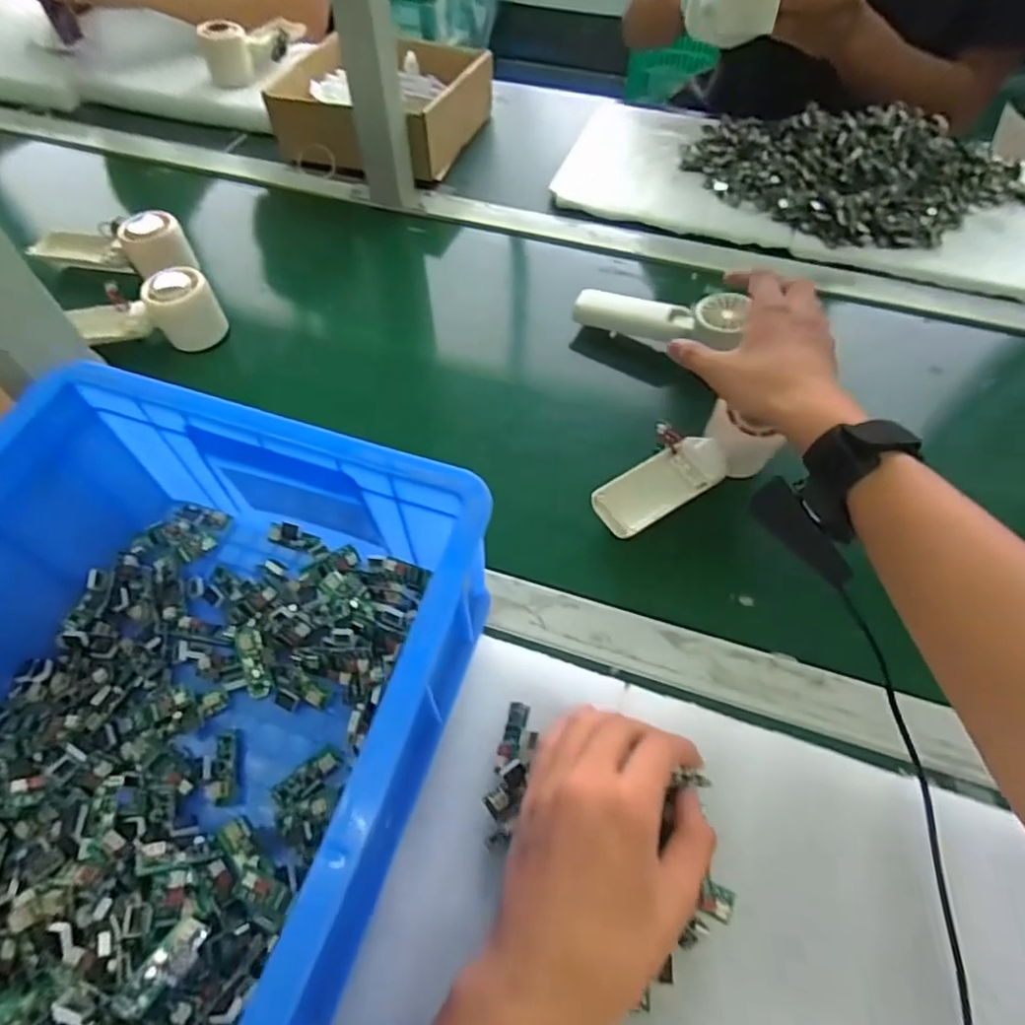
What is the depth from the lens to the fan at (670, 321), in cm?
55.4
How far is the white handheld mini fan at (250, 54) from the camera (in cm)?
79.9
